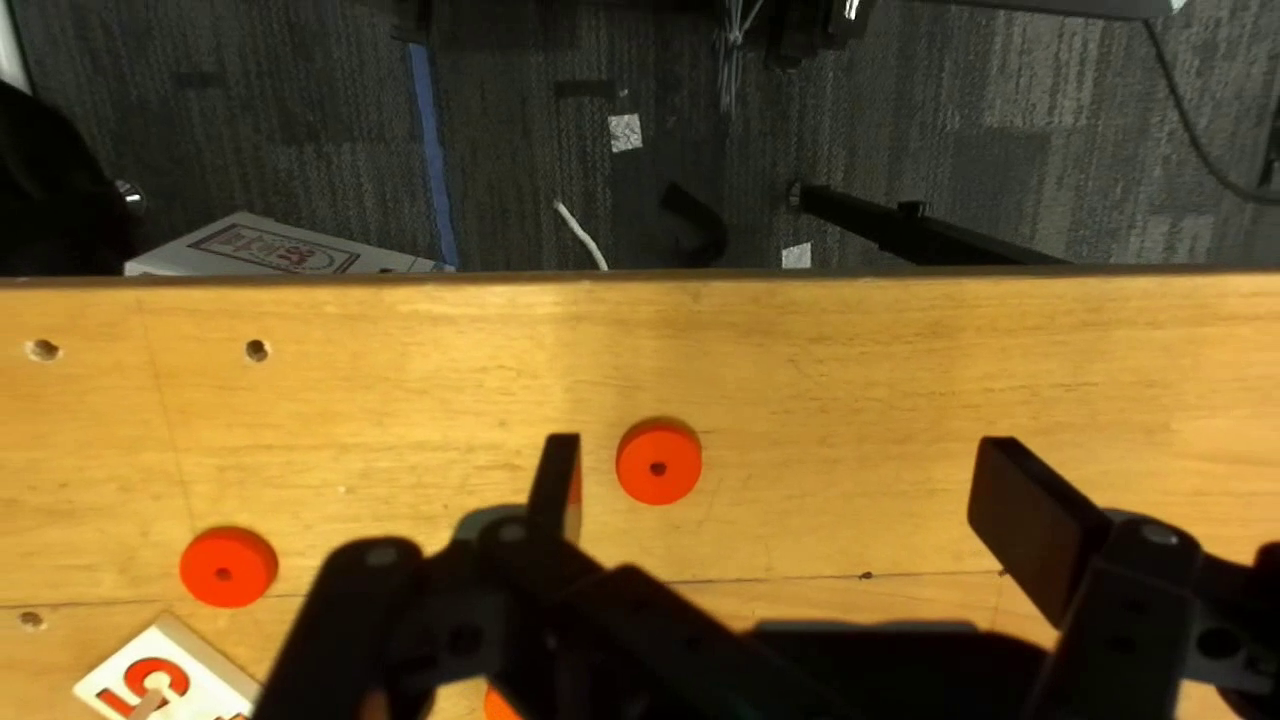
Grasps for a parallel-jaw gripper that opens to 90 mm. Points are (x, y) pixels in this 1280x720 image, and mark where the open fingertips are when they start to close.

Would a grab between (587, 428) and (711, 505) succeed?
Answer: Yes

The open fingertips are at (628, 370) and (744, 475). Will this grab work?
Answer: No

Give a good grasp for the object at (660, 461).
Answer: [[592, 470], [724, 447]]

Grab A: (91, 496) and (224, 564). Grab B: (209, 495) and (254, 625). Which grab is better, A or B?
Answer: B

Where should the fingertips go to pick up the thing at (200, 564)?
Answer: [[170, 528], [292, 597]]

